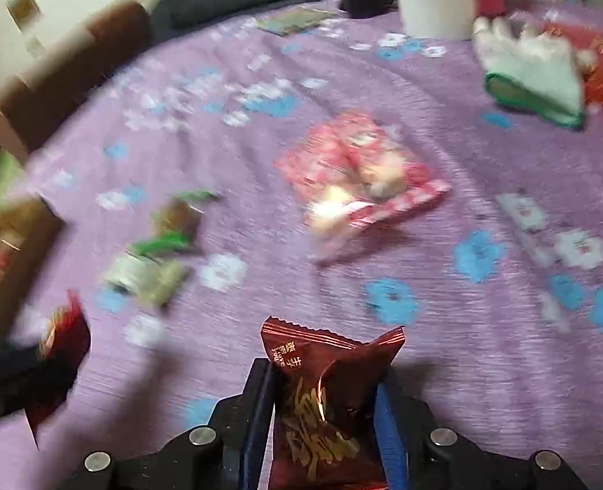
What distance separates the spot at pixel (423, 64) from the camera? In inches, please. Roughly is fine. 10
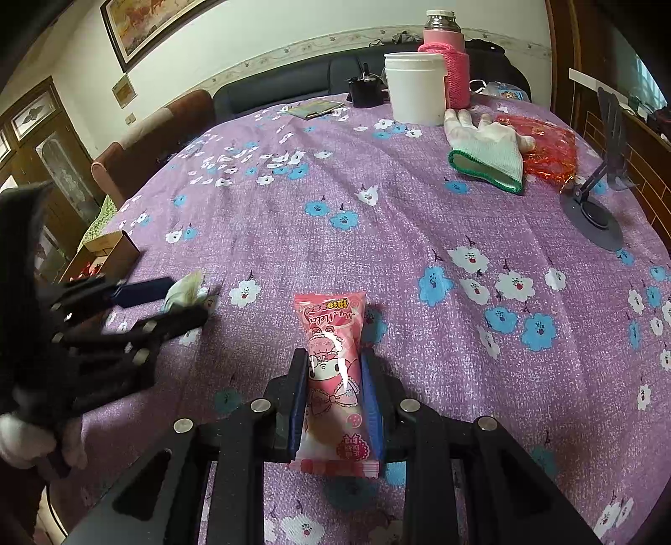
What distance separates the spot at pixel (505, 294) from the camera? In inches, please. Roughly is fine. 5
